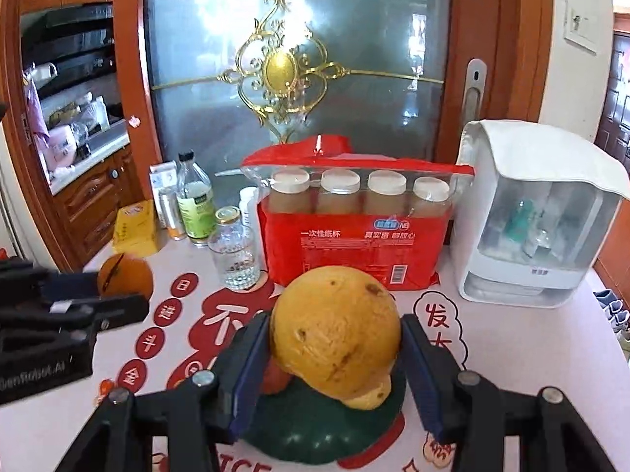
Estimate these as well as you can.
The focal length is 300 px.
If a divider is placed between the yellow fruit at (335, 321) and the white appliance at (535, 213), on which side of it in the image does the yellow fruit at (335, 321) end up, right or left?
left
Which direction, right or left, is a sideways-moving arm going if it passes over the white appliance at (535, 213) before the yellow fruit at (335, 321)?
left
If a robot cleared objects in order of distance from the camera, nearest first, would the white appliance at (535, 213) be cleared before the yellow fruit at (335, 321)?
no
